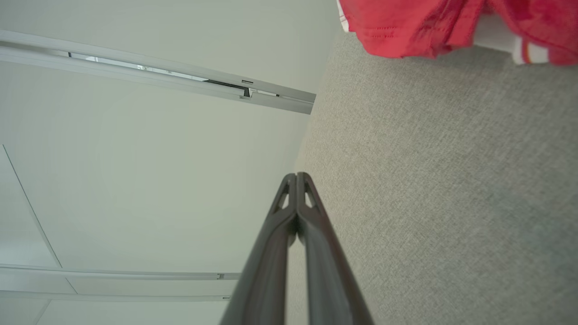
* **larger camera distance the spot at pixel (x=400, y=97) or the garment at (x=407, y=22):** The spot at pixel (x=400, y=97).
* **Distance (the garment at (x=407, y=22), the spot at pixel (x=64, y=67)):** 86.0 centimeters.
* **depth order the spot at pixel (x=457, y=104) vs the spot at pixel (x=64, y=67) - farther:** The spot at pixel (x=64, y=67).
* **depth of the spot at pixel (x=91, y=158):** 75.3 centimeters.
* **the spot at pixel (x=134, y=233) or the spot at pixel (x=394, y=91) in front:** The spot at pixel (x=394, y=91).
